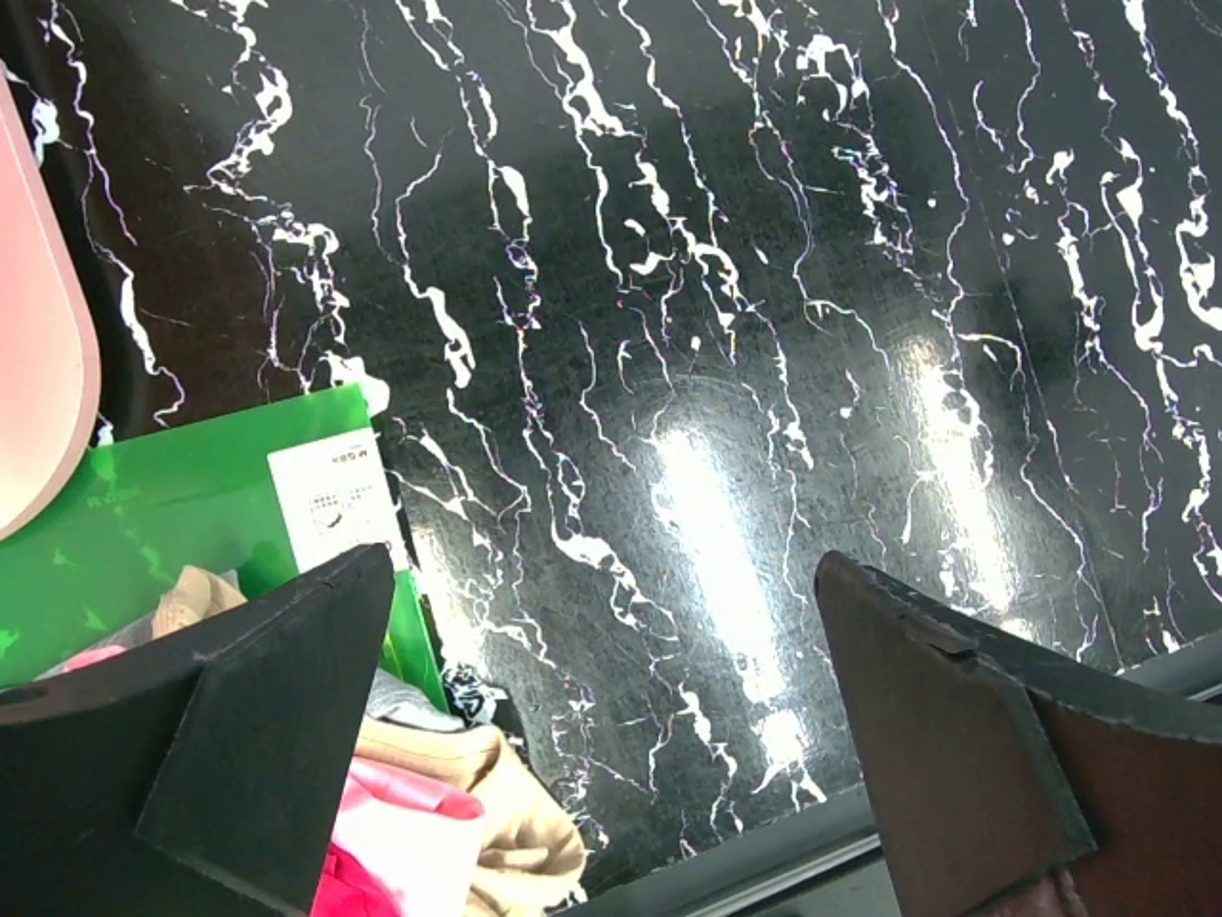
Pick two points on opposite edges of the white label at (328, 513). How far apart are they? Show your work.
Physical size ≈ 5.2 cm
Edges: (286, 525), (390, 496)
Size in pixels = √((390 − 286)² + (525 − 496)²) = 108 px
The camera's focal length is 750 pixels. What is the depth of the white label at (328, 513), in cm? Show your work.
Distance from the camera = focal length × physical size ÷ size in pixels = 750 × 5.2 ÷ 108 = 36.1 cm
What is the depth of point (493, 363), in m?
0.38
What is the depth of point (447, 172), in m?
0.38
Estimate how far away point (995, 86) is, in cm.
41.1
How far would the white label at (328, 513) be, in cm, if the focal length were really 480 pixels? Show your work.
Distance from the camera = focal length × physical size ÷ size in pixels = 480 × 5.2 ÷ 108 = 23.1 cm
